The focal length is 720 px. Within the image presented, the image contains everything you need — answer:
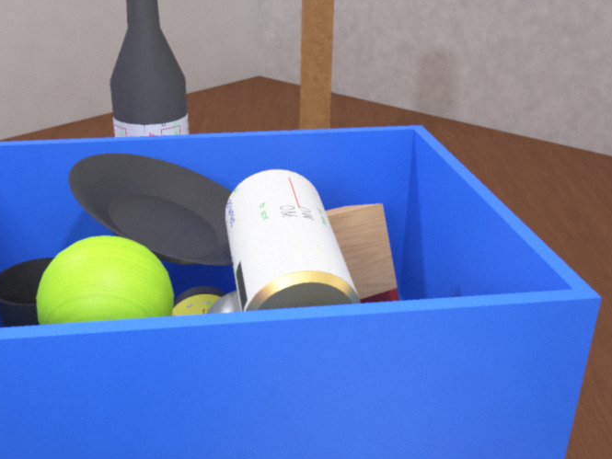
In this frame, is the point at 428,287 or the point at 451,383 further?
the point at 428,287

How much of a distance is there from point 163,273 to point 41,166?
22.5 cm

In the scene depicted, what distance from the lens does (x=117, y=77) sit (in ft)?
2.279

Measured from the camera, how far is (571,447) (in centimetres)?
172.0

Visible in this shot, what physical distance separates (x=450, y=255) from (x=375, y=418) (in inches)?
8.11

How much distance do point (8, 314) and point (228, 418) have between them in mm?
252

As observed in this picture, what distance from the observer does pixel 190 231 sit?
53.2 centimetres

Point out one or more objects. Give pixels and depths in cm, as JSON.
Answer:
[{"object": "can", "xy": [284, 246], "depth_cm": 39.9}, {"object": "plate", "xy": [155, 206], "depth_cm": 54.3}]

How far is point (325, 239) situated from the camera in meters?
0.415

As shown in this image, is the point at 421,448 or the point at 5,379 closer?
the point at 5,379

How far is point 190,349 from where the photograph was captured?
351mm

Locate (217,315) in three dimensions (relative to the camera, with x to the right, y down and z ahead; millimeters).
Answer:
(-44, 43, 355)

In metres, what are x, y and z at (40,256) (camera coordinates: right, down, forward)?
(-0.236, 0.024, 0.627)

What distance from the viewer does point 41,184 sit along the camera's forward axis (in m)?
0.599

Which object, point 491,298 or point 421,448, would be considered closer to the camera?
point 491,298

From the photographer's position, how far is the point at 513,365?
0.389 metres

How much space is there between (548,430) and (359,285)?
171 mm

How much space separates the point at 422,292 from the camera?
2.084 feet
